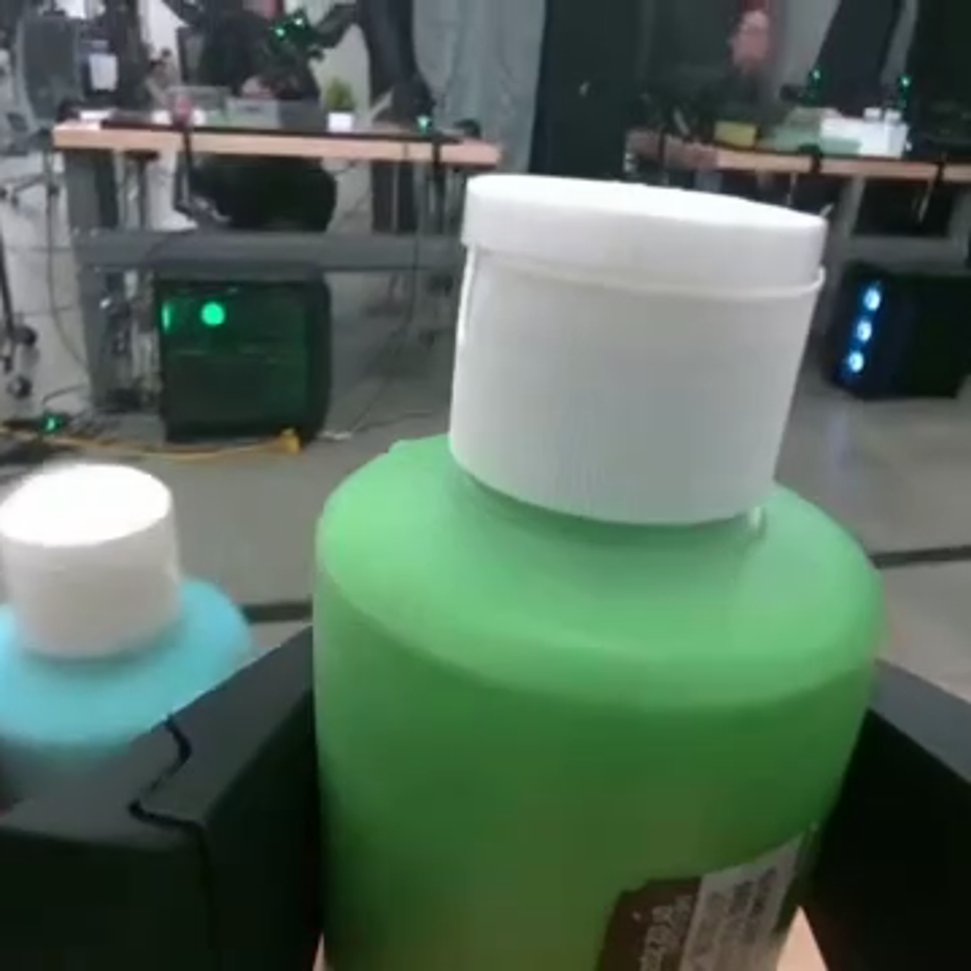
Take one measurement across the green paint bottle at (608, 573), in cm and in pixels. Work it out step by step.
Physical span ≈ 4.6 cm
Edge pixels: (316, 573), (872, 573)
Span in the image = 872 − 316 = 556 px
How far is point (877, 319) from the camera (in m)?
3.129
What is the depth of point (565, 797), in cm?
6.1
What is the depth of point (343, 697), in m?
0.070
